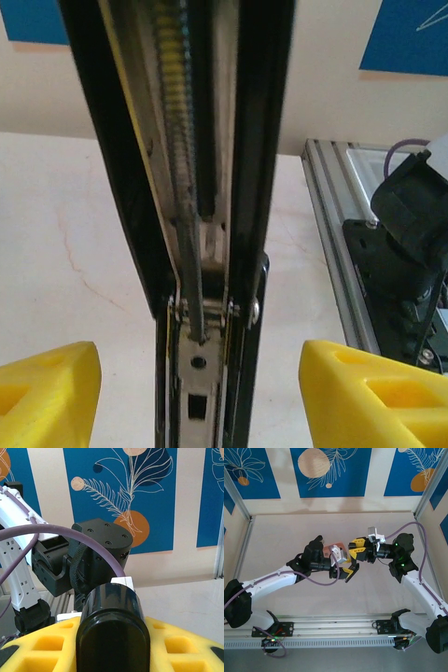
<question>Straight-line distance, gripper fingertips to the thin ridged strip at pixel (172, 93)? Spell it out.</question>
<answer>Seven centimetres</answer>
